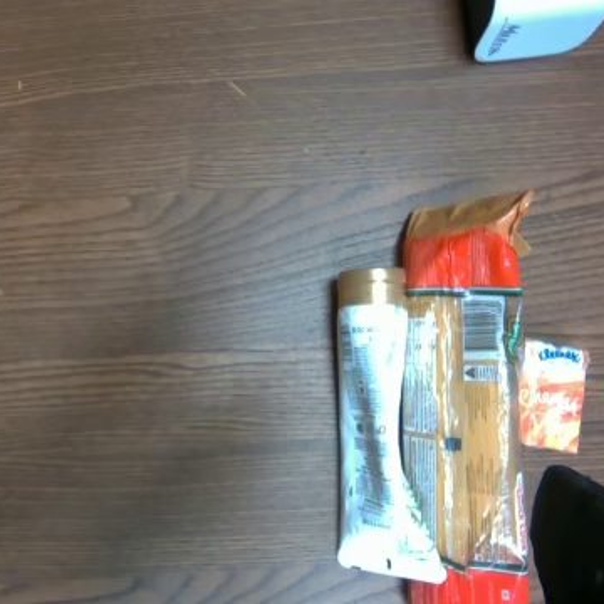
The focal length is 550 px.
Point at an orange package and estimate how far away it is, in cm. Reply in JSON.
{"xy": [556, 363], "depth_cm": 38.1}
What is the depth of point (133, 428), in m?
0.409
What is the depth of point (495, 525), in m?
0.348
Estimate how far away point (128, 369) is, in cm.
41.3
